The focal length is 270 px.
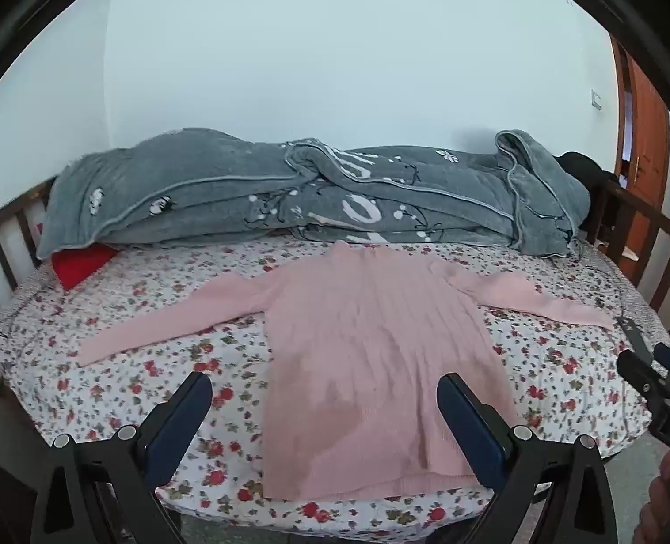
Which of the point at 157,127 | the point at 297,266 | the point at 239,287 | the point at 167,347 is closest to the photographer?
the point at 167,347

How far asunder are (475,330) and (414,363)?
0.420ft

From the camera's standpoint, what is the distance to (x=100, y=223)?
1.715 ft

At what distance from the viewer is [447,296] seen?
47.1 cm

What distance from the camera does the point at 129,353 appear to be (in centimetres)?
33.7

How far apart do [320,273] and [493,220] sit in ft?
1.613

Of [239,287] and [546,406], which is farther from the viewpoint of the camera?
[239,287]

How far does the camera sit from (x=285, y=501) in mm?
213

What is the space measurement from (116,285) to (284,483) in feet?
2.007

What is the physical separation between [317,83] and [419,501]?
1.071 metres

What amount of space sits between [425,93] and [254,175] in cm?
67.2

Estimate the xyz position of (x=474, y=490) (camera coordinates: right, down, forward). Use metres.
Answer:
(0.169, 0.248, 0.208)

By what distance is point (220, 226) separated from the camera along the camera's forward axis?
63.5 cm

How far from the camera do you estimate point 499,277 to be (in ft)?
1.552

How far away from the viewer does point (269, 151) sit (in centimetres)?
67.7

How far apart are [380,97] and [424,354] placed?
0.847m

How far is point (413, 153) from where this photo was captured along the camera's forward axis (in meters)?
0.822

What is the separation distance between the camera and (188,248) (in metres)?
0.672

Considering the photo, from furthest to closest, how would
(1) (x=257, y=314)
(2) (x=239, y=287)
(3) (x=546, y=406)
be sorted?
1. (2) (x=239, y=287)
2. (1) (x=257, y=314)
3. (3) (x=546, y=406)

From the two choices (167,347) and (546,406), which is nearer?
(546,406)

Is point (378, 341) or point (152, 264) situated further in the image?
point (152, 264)

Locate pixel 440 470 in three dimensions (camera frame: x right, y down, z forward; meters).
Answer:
(0.119, 0.212, 0.222)

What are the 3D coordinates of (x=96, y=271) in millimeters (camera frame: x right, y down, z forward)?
(-721, -24, 591)
